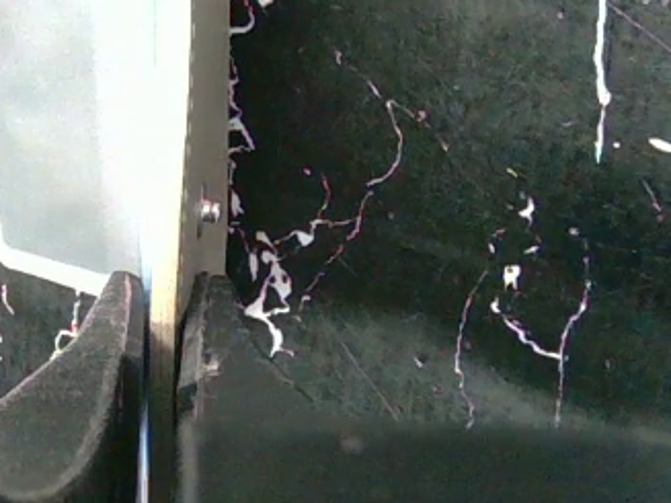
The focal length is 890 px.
Question: Order the spot at pixel <587, 89> and the spot at pixel <306, 157> by distance to the camera: which is closest?
Answer: The spot at pixel <587, 89> is nearer the lens.

Question: By how much does the camera's distance to the spot at pixel <319, 343> exceed its distance to the spot at pixel <477, 72>?
Answer: Looks like 37mm.

Question: Say which is nearer to the lens: the spot at pixel <407, 173> or the spot at pixel <177, 364>.
Answer: The closer one is the spot at pixel <177, 364>.

Question: How far back from the lens is the spot at pixel <530, 415>?
Answer: Roughly 181mm from the viewpoint.

